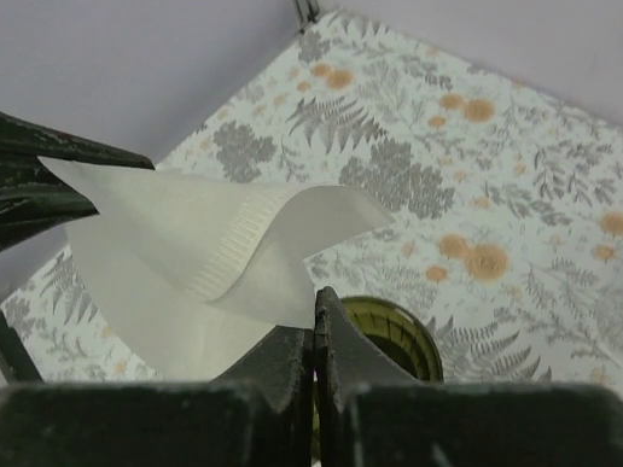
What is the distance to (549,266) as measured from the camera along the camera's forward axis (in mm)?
495

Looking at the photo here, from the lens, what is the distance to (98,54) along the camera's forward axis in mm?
652

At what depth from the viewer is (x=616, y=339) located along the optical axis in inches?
17.46

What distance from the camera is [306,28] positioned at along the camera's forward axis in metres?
0.847

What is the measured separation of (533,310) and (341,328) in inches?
17.20

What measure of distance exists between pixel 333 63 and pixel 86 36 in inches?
13.74

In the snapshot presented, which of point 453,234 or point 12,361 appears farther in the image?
point 12,361

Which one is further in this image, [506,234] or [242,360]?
[506,234]

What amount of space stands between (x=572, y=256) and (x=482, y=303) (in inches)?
4.28

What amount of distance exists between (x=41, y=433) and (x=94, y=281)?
12.8 cm

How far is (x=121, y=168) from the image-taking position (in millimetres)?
128

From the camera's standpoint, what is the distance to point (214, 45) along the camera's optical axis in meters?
0.766

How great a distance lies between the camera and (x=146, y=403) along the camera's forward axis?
0.033 meters

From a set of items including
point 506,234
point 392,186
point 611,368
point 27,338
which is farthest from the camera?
point 27,338

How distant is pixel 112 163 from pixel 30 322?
63.4 cm

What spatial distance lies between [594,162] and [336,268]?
32.4 centimetres

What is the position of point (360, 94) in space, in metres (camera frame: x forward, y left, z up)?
(0.691, -0.072, 0.202)

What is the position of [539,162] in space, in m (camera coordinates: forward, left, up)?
(0.558, -0.272, 0.085)

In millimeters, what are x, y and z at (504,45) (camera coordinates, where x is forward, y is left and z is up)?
(601, -247, 241)

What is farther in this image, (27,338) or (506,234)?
(27,338)

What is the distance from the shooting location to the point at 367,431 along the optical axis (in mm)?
34

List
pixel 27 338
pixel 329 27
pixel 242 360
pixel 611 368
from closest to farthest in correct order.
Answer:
pixel 242 360 < pixel 611 368 < pixel 27 338 < pixel 329 27

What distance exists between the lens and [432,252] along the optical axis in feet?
1.771
